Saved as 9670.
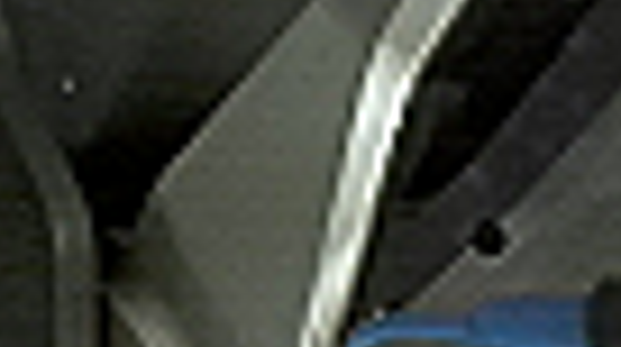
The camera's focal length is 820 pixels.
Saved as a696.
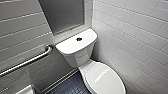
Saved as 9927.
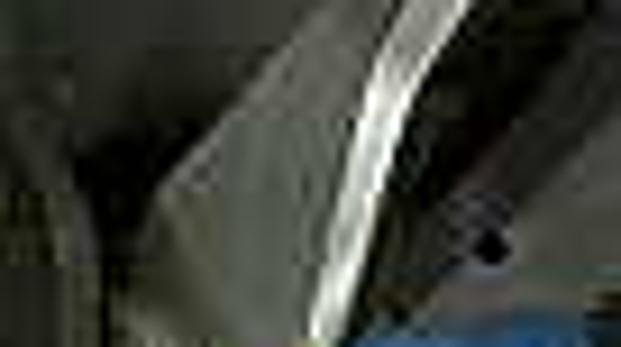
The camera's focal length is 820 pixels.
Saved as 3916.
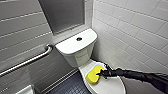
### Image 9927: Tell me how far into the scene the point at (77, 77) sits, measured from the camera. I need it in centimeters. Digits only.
29.3

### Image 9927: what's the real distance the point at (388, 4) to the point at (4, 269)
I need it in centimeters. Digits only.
12.7

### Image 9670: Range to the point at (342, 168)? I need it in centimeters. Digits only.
19.2

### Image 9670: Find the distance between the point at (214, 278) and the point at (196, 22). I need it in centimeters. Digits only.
13.7

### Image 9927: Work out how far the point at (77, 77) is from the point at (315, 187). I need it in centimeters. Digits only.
13.3

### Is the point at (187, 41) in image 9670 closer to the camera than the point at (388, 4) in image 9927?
no

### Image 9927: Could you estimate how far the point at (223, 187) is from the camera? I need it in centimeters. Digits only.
21.2

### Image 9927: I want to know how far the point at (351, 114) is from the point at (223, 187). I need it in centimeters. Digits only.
4.5

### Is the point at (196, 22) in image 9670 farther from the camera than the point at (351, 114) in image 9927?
yes

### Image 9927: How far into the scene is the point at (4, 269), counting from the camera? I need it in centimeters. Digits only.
22.9

